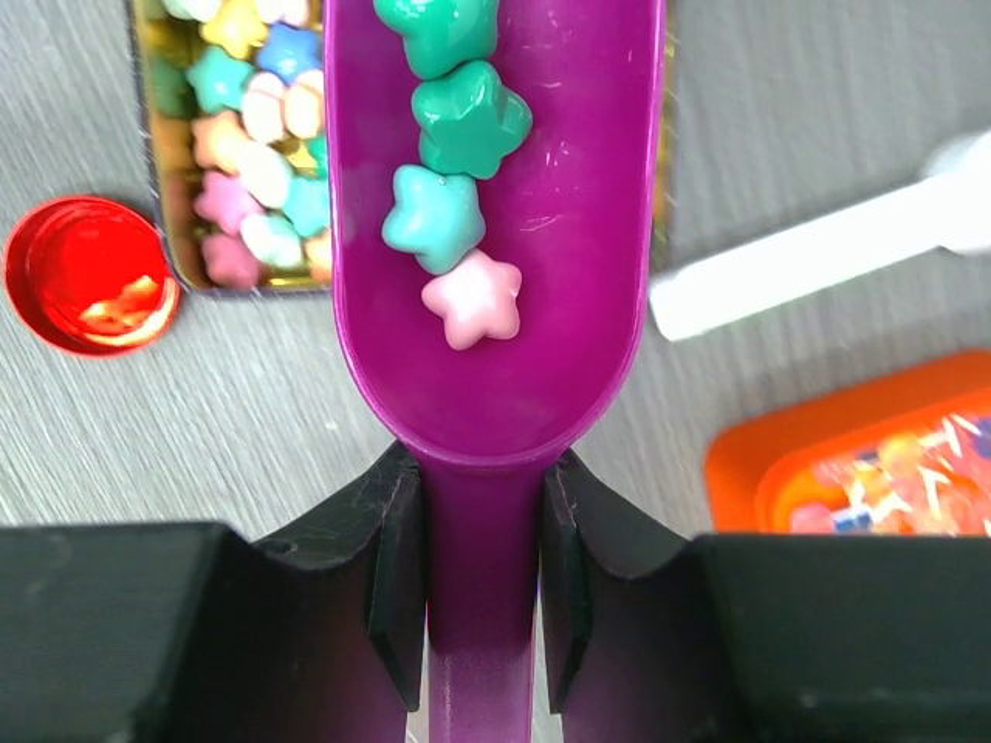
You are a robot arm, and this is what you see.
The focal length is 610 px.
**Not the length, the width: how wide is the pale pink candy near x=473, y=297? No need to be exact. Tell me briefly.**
About 2cm across.

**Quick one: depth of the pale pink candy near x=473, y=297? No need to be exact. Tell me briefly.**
About 13cm from the camera.

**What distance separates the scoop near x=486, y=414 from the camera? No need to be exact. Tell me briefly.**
Maybe 12cm.

